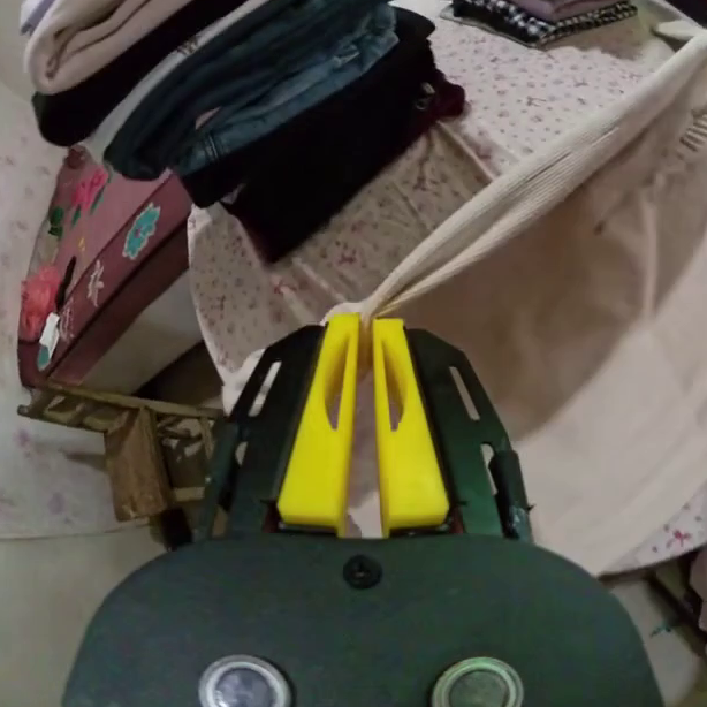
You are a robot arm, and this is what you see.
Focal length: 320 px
Q: Checking: how far is the surface at [274, 111] from my camera right now? A rough figure will do.
A: 31 centimetres.
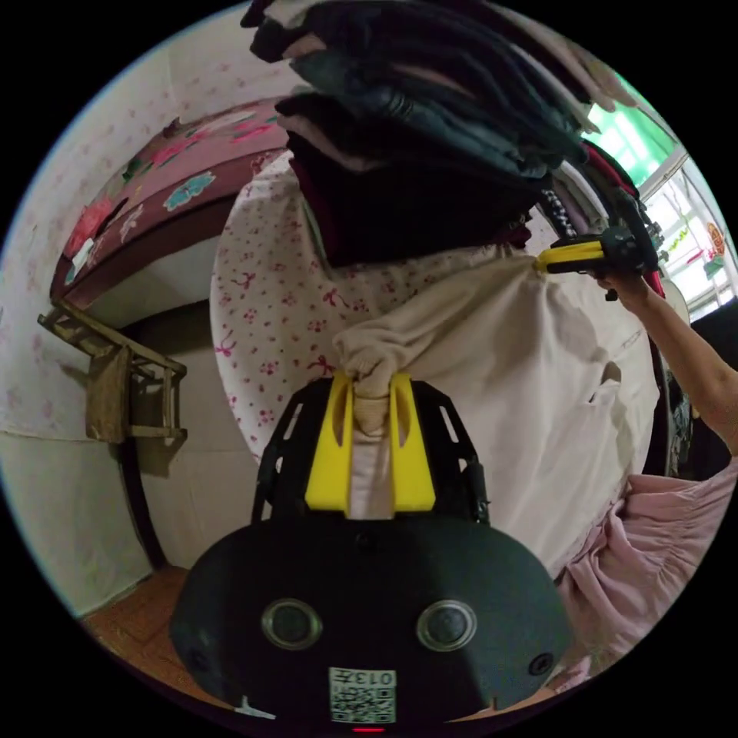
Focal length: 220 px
Q: Checking: how far is the surface at [207, 530] from my camera right now? A rough figure will do.
A: 84 centimetres.
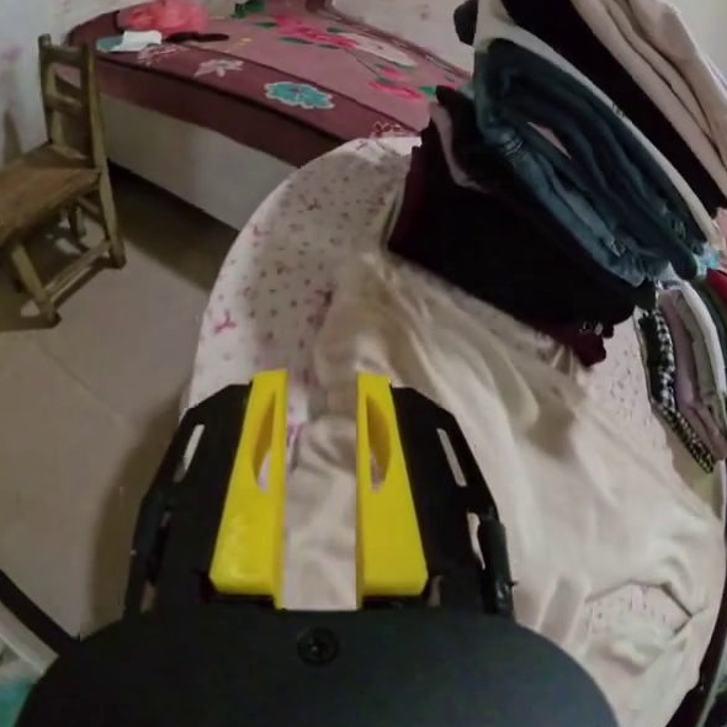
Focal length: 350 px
Q: Checking: how far is the surface at [373, 178] from my camera right now? A rough figure will do.
A: 54 centimetres.
